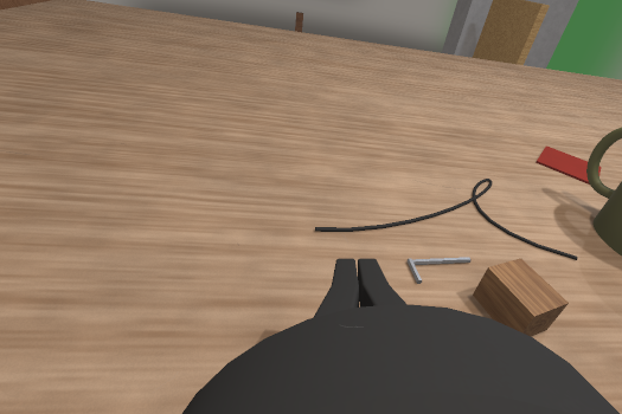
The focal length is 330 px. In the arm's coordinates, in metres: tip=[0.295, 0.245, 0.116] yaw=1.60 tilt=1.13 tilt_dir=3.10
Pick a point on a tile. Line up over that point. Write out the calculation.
Tile: at (564, 163)
Spot straight below the gripper: (338, 340)
Offset right in the image ≈ 0.298 m
Offset up in the image ≈ 0.258 m
Image right, in the arm's axes = (cos(yaw), sin(yaw)) = (cos(1.60), sin(1.60)) = (-0.029, 1.000)
Image up, in the arm's axes = (-sin(yaw), cos(yaw)) = (-1.000, -0.029)
Move = offset right × image right + offset up × image up = 0.298 × (-0.029, 1.000) + 0.258 × (-1.000, -0.029) = (-0.267, 0.291) m
Goal = tip + move = (0.295, 0.245) + (-0.267, 0.291) = (0.028, 0.536) m
Length of the move = √((-0.267)² + 0.291²) = 0.395 m
Lined up before moving (within 0.02 m)? 0.395 ≥ 0.02, so no
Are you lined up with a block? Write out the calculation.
Block: at (519, 297)
Spot straight below the gripper: (338, 340)
Offset right in the image ≈ 0.104 m
Offset up in the image ≈ 0.018 m
Image right, in the arm's axes = (cos(yaw), sin(yaw)) = (cos(1.60), sin(1.60)) = (-0.029, 1.000)
Image up, in the arm's axes = (-sin(yaw), cos(yaw)) = (-1.000, -0.029)
Move = offset right × image right + offset up × image up = 0.104 × (-0.029, 1.000) + 0.018 × (-1.000, -0.029) = (-0.021, 0.103) m
Goal = tip + move = (0.295, 0.245) + (-0.021, 0.103) = (0.274, 0.348) m
Length of the move = √((-0.021)² + 0.103²) = 0.105 m
Lined up (within 0.02 m)? 0.105 ≥ 0.02, so no
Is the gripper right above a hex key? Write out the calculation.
Hex key: at (433, 262)
Spot straight below the gripper: (338, 340)
Offset right in the image ≈ 0.070 m
Offset up in the image ≈ 0.063 m
Image right, in the arm's axes = (cos(yaw), sin(yaw)) = (cos(1.60), sin(1.60)) = (-0.029, 1.000)
Image up, in the arm's axes = (-sin(yaw), cos(yaw)) = (-1.000, -0.029)
Move = offset right × image right + offset up × image up = 0.070 × (-0.029, 1.000) + 0.063 × (-1.000, -0.029) = (-0.065, 0.068) m
Goal = tip + move = (0.295, 0.245) + (-0.065, 0.068) = (0.230, 0.313) m
Length of the move = √((-0.065)² + 0.068²) = 0.094 m
Lined up (within 0.02 m)? 0.094 ≥ 0.02, so no
